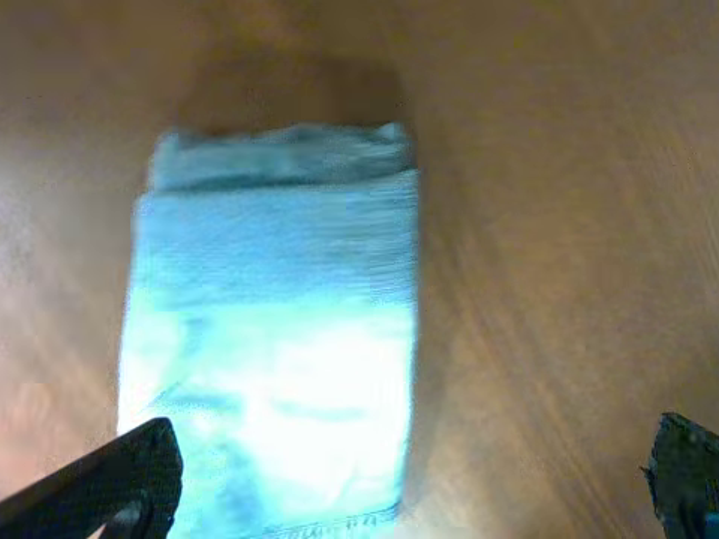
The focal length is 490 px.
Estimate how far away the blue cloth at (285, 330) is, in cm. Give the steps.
Real size ≈ 15.1 cm
Edge pixels: (124, 328), (415, 333)
Size in the image = sqrt((415 - 124)^2 + (333 - 328)^2) = 291 px
Depth = focal length * real size / size in the image = 490 * 15.1 / 291 = 25.4 cm
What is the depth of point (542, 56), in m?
0.318
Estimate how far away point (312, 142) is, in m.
0.260
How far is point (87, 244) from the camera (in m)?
0.278
